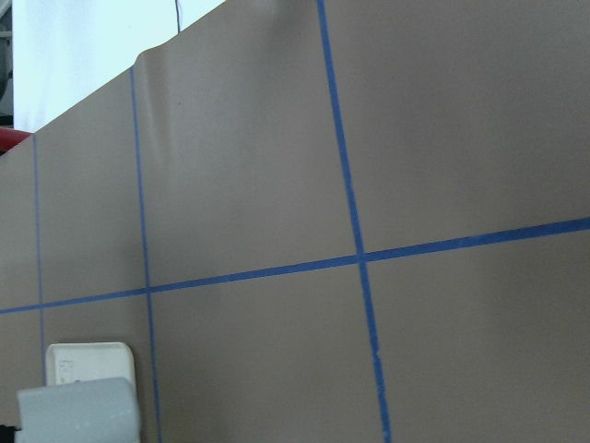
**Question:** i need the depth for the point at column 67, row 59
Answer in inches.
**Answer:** roughly 44.9 in

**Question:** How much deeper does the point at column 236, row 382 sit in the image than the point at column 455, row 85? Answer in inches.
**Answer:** roughly 6.2 in

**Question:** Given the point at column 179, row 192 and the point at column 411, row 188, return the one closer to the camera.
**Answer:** the point at column 411, row 188

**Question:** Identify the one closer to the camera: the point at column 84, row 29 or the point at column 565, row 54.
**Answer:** the point at column 565, row 54

